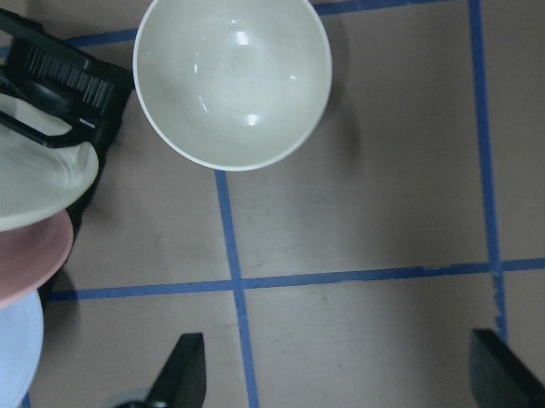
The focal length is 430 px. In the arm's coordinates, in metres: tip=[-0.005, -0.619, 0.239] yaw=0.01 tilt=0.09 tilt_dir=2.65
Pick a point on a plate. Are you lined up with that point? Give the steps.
Plate: at (34, 250)
Where the gripper would land: (336, 229)
Error right in the picture ~ -0.240 m
Error up in the picture ~ -0.001 m
Picture right, in the arm's axes = (cos(yaw), sin(yaw)) = (cos(0.01), sin(0.01)) = (1.000, 0.010)
Picture up, in the arm's axes = (-sin(yaw), cos(yaw)) = (-0.010, 1.000)
Move = error right * picture right + error up * picture up = -0.240 * (1.000, 0.010) + (-0.001) * (-0.010, 1.000) = (-0.240, -0.003) m
Goal = tip + move = (-0.005, -0.619) + (-0.240, -0.003) = (-0.245, -0.622) m
Length of the move = sqrt((-0.240)**2 + (-0.003)**2) = 0.240 m
Lined up (within 0.02 m)? 0.240 >= 0.02, so no
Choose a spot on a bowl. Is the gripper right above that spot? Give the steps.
Bowl: at (233, 54)
Where the gripper would land: (336, 229)
Error right in the picture ~ -0.088 m
Error up in the picture ~ 0.161 m
Picture right, in the arm's axes = (cos(yaw), sin(yaw)) = (cos(0.01), sin(0.01)) = (1.000, 0.010)
Picture up, in the arm's axes = (-sin(yaw), cos(yaw)) = (-0.010, 1.000)
Move = error right * picture right + error up * picture up = -0.088 * (1.000, 0.010) + 0.161 * (-0.010, 1.000) = (-0.090, 0.160) m
Goal = tip + move = (-0.005, -0.619) + (-0.090, 0.160) = (-0.095, -0.459) m
Length of the move = sqrt((-0.090)**2 + 0.160**2) = 0.184 m
Lined up (within 0.02 m)? 0.184 >= 0.02, so no
